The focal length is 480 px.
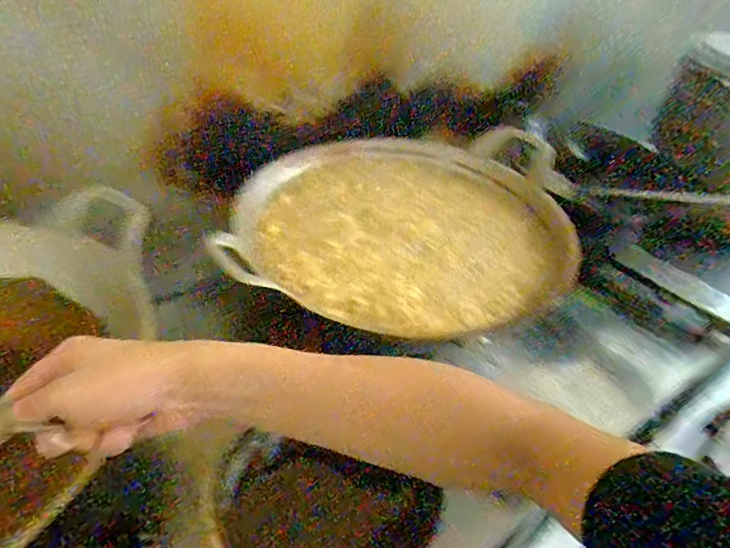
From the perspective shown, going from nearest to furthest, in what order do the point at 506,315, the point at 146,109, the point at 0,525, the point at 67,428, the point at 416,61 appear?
1. the point at 67,428
2. the point at 0,525
3. the point at 506,315
4. the point at 146,109
5. the point at 416,61

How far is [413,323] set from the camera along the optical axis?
23.40 inches

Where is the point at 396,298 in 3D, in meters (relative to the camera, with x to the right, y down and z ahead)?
(0.041, 0.031, 0.618)

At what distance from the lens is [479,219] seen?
74.4cm

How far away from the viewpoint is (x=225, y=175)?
30.73 inches

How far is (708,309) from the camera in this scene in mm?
882

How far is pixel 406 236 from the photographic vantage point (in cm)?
71.4

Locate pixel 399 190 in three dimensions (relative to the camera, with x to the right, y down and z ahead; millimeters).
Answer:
(57, -136, 791)

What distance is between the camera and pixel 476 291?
63.7cm

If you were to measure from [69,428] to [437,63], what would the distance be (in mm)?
744

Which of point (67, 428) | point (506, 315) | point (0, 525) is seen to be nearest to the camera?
point (67, 428)

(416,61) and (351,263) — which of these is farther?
(416,61)

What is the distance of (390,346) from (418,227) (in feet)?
0.837

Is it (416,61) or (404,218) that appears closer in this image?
(404,218)

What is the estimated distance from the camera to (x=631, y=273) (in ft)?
3.000

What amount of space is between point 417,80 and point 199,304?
21.57 inches

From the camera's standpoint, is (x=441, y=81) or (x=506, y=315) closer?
(x=506, y=315)

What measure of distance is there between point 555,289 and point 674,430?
1005 millimetres

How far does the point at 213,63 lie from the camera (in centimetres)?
73.4

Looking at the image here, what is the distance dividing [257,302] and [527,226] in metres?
0.470

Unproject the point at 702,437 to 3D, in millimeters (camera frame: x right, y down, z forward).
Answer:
(1028, 497, 1468)

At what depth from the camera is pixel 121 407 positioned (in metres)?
0.314

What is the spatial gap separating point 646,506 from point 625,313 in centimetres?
82.8
